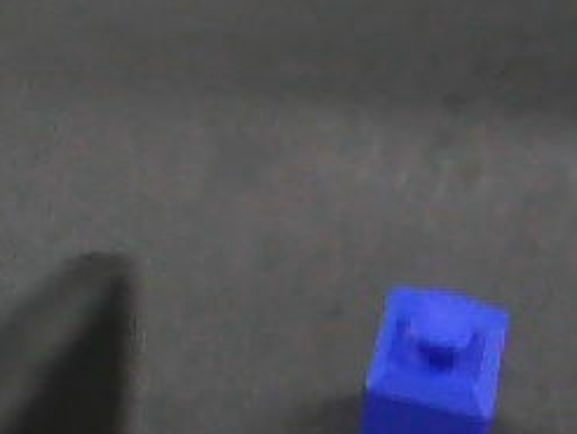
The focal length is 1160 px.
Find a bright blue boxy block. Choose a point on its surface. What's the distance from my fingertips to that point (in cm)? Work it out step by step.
Where the fingertips would meet: pixel (389, 341), depth ≈ 12.0 cm
Bright blue boxy block: pixel (435, 364), depth ≈ 41.0 cm
Ahead = object depth − fingertip depth = 41.0 − 12.0 = 29.0 cm
Right of the fingertips ≈ 1.6 cm
Down from the fingertips ≈ 8.0 cm
Total distance = √(ahead² + right² + down²) = √(29.0² + 1.6² + 8.0²) = 30.1 cm
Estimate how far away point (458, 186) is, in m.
0.57
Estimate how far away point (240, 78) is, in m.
0.62
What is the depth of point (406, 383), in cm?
40.6
